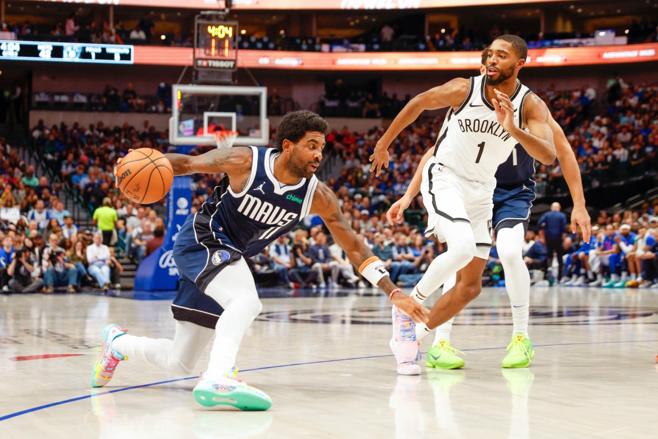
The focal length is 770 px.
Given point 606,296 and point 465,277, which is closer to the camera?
point 465,277

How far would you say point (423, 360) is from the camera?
5.84 meters

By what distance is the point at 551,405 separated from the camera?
3947 millimetres

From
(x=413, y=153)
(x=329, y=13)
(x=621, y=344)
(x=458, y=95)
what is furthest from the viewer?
(x=329, y=13)

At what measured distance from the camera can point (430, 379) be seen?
4.85 meters

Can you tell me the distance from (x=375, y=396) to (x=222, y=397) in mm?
926

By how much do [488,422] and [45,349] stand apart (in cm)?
397

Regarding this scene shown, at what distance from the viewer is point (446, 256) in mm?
4996

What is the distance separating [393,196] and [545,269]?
582 centimetres

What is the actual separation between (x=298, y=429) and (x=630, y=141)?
22556 mm

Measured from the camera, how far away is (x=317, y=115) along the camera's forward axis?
14.6ft

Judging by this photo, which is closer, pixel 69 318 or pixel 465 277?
pixel 465 277

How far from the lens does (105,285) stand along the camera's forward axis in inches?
564

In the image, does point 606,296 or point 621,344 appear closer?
point 621,344

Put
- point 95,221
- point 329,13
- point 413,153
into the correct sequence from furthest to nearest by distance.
point 329,13 → point 413,153 → point 95,221

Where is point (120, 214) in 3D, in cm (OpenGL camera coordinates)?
(-470, 12, -1741)

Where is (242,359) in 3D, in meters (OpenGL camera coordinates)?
(-0.63, -1.02, -5.62)

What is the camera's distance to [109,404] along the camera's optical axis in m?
3.95

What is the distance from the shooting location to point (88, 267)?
14.5 meters

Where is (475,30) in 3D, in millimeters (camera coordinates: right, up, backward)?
(5842, 7541, -30906)

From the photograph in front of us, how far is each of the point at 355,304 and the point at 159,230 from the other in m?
5.23

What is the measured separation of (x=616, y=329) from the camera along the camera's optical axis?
25.8 ft

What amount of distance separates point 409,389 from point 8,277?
11.0 m
